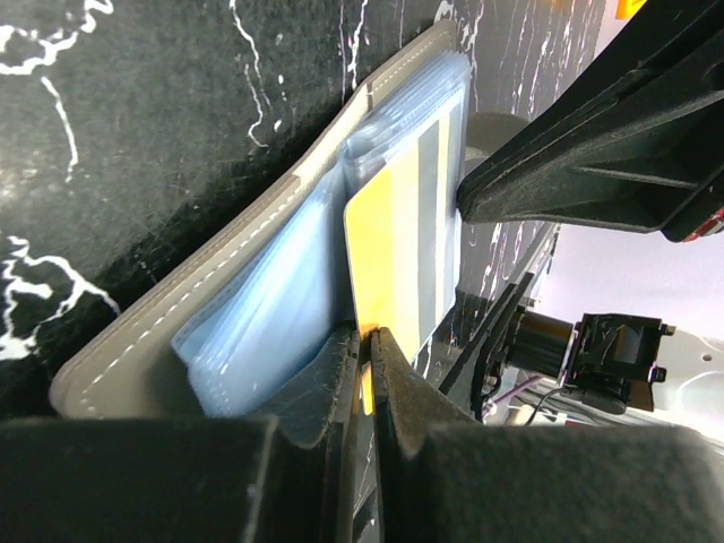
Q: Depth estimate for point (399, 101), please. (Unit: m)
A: Around 0.137 meters
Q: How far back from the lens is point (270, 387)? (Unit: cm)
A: Around 10.0 centimeters
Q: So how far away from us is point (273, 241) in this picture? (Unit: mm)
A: Around 99 millimeters
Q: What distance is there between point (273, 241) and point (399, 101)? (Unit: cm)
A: Around 6.3 centimeters
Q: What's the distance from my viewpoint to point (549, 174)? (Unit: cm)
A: Around 15.7 centimeters
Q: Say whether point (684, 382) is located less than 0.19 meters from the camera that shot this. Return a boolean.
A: False
